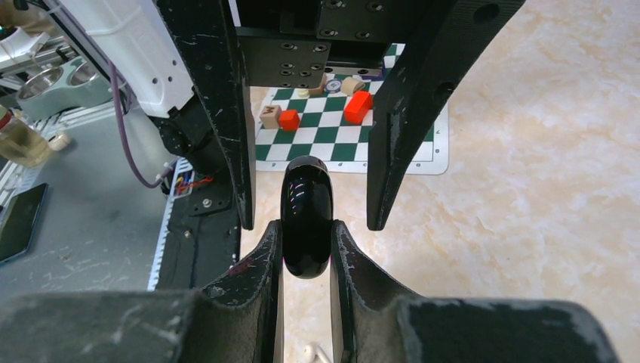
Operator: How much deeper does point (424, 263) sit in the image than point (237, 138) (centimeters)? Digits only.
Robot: 23.8
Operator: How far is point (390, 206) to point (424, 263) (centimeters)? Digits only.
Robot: 24.1
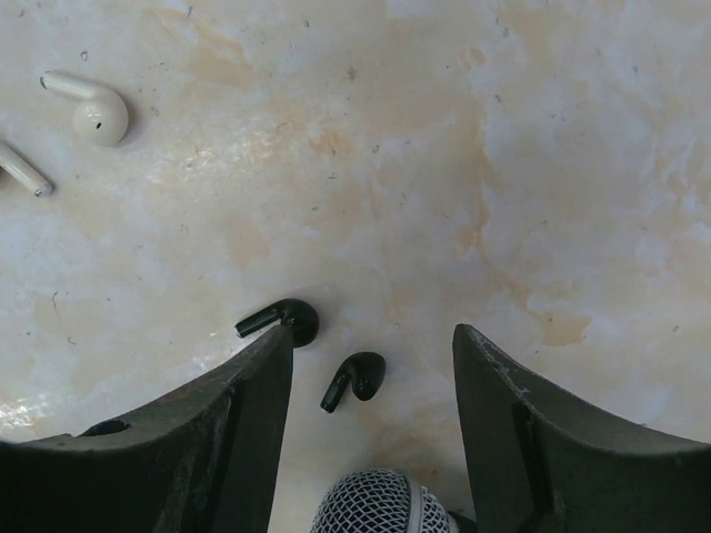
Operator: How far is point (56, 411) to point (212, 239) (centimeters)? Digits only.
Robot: 9.5
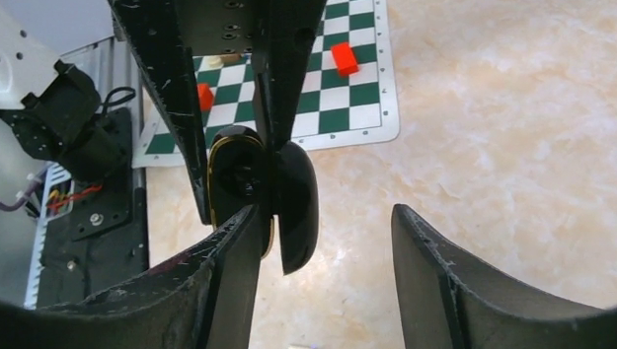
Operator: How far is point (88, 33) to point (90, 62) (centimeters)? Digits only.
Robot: 6.1
